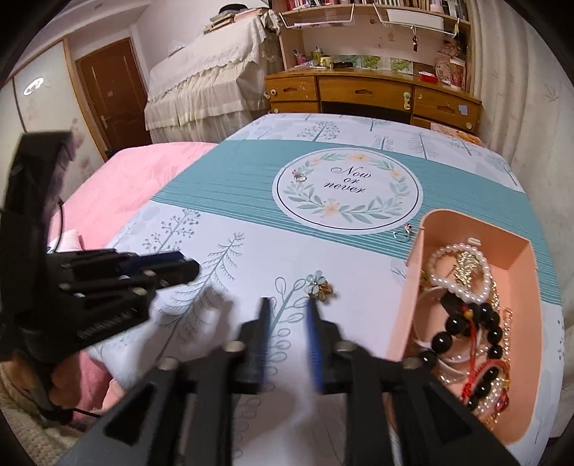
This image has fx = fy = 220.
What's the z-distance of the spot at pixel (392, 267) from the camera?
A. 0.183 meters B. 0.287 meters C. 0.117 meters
A
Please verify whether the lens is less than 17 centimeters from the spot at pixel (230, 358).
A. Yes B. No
A
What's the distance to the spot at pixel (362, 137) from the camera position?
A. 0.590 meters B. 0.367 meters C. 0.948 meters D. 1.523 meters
B
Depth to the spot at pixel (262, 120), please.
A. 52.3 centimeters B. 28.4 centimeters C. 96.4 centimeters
A
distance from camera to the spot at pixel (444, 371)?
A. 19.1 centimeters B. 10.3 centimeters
B
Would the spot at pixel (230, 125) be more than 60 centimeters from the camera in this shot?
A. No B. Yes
B
